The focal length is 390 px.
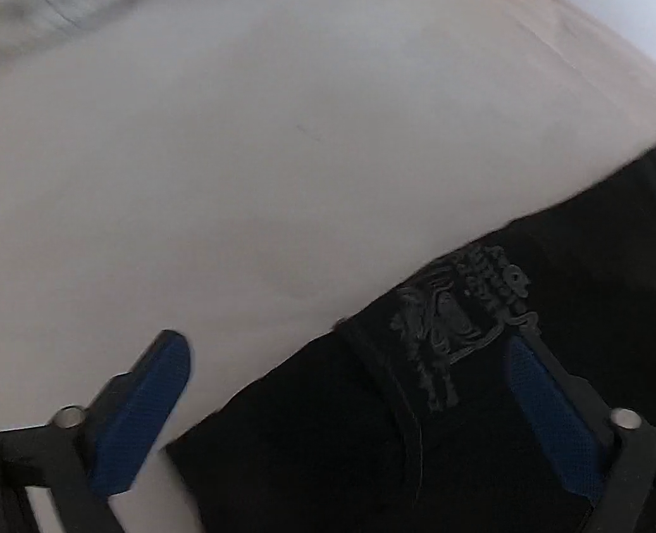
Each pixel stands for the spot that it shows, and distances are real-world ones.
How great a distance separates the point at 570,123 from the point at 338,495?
1.439 feet

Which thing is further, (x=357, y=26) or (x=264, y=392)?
(x=357, y=26)

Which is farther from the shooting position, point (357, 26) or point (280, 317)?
point (357, 26)

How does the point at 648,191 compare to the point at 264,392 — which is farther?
the point at 648,191

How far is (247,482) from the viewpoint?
0.168 m

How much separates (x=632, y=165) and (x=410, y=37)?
1.088 ft

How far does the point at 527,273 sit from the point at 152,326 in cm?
24.6

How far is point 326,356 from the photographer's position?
8.19 inches

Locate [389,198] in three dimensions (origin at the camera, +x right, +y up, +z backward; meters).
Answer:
(0.048, 0.053, -0.296)

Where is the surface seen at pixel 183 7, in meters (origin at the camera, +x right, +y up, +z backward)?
(-0.255, 0.433, -0.525)

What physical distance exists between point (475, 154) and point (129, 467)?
0.347 meters

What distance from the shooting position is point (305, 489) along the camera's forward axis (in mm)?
165

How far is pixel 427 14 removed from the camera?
50.5cm

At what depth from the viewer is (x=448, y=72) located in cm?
40.6

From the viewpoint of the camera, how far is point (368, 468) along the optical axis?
0.170 meters

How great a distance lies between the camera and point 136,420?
7.9 cm

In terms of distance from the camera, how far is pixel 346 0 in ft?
1.728
